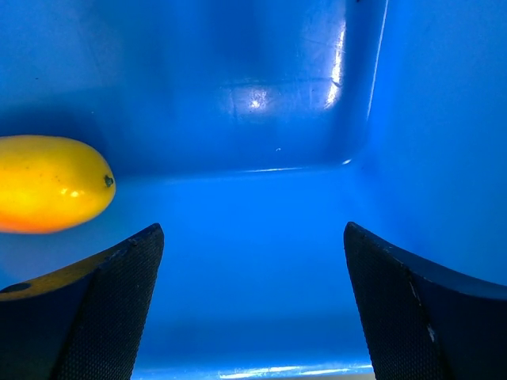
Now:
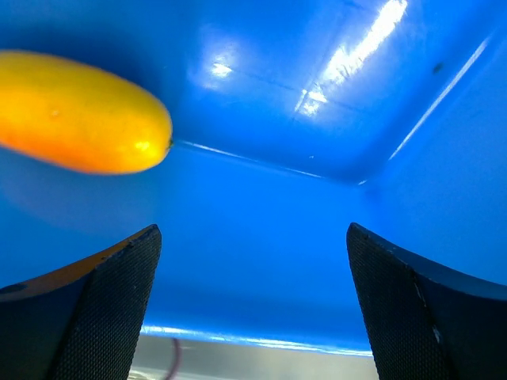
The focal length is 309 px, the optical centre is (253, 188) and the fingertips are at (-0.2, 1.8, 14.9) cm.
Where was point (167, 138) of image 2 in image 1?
[100, 177]
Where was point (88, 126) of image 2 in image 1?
[12, 186]
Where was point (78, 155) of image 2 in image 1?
[16, 218]
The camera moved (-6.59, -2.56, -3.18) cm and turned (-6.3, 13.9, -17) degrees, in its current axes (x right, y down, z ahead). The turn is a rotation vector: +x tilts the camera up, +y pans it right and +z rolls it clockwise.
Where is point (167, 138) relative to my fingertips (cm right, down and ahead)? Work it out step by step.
In image 1: (100, 177)
Lens distortion: small
With the camera's turn undone = (100, 177) rotated by (6.3, -13.9, 17) degrees = (6, 73)
Parallax in x = 6 - 167 = -161 px
Pixels from centre = 6 - 253 = -247 px
Depth = (focal length * move right - pixels from centre * move ahead) / parallax = (309 * (-6.59) - (-247) * (-3.18)) / (-161) = (-2036.31 - 785.46) / (-161) = -2821.77 / (-161) = 17.5 cm
Right of the camera = (x - centre x) * depth / focal length = (167 - 253) * 17.5 / 309 = -4.9 cm
Down from the camera = (y - centre y) * depth / focal length = (138 - 188) * 17.5 / 309 = -2.8 cm
Offset = (right, down, depth) - fingertips = (-4.9, -2.8, 17.5) - (-0.2, 1.8, 14.9) = (-4.7, -4.6, 2.6) cm
Would the fingertips close on that exact spot? no
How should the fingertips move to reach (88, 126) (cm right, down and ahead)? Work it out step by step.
In image 1: (12, 186)
Lens distortion: small
With the camera's turn undone = (12, 186) rotated by (6.3, -13.9, 17) degrees = (-126, 42)
Parallax in x = -126 - 88 = -214 px
Pixels from centre = -126 - 253 = -379 px
Depth = (focal length * move right - pixels from centre * move ahead) / parallax = (309 * (-6.59) - (-379) * (-3.18)) / (-214) = (-2036.31 - 1205.22) / (-214) = -3241.53 / (-214) = 15.1 cm
Right of the camera = (x - centre x) * depth / focal length = (88 - 253) * 15.1 / 309 = -8.1 cm
Down from the camera = (y - centre y) * depth / focal length = (126 - 188) * 15.1 / 309 = -3.0 cm
Offset = (right, down, depth) - fingertips = (-8.1, -3.0, 15.1) - (-0.2, 1.8, 14.9) = (-7.9, -4.8, 0.2) cm
Would the fingertips close on that exact spot? no
